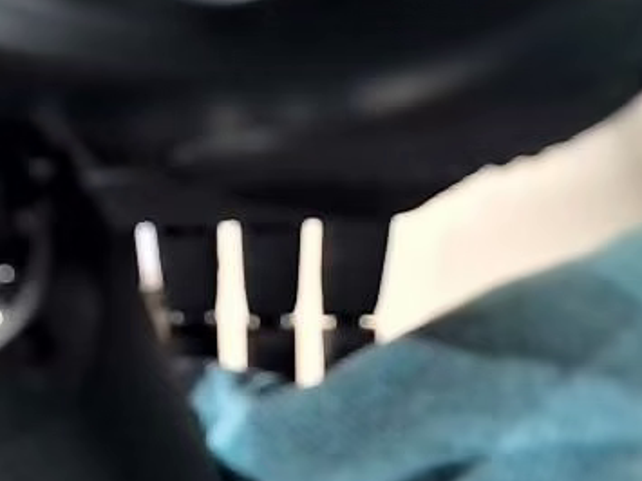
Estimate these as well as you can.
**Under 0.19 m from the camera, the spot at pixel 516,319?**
Yes

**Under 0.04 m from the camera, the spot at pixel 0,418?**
No

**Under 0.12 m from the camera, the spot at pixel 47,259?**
Yes

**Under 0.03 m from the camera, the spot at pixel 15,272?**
No

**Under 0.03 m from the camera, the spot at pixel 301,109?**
No

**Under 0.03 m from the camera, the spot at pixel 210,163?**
No

